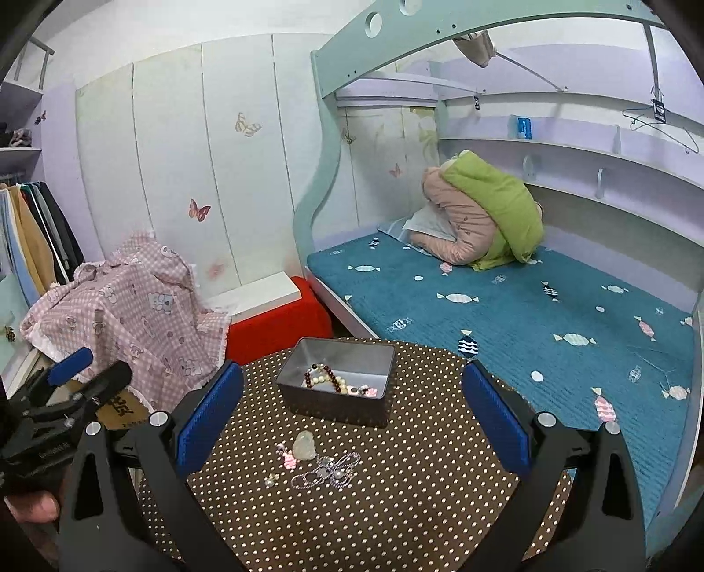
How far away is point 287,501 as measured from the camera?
235 millimetres

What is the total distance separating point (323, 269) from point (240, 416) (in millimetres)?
1124

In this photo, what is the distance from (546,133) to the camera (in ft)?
3.358

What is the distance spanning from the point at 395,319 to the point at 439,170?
0.818 m

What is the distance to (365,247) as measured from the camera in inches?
63.15

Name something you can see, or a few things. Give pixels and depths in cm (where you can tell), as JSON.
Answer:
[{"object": "tiny earring", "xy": [270, 480], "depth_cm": 25.7}, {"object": "round brown dotted table", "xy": [396, 505], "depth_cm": 22.1}, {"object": "teal cover", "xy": [528, 317], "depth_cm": 85.6}, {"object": "bead bracelet", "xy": [323, 377]}, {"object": "pale jade pendant", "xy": [305, 445], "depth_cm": 29.9}, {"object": "dark metal tin", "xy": [334, 406], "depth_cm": 31.7}]

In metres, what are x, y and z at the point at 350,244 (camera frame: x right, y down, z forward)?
(-0.008, -0.258, 1.657)

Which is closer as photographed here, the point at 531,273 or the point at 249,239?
the point at 531,273

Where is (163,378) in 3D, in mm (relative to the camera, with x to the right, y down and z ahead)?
(-618, 302, 697)

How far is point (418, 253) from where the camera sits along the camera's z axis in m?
1.454

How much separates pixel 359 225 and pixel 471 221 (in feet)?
2.508

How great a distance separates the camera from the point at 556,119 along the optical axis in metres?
0.927

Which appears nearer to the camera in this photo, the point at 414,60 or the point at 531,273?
the point at 531,273

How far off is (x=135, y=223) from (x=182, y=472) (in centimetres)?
154.1

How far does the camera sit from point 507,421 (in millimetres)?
68

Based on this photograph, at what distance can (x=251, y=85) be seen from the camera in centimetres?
108.0

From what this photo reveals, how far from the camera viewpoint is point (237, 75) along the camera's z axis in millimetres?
1019

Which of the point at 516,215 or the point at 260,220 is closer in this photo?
the point at 516,215
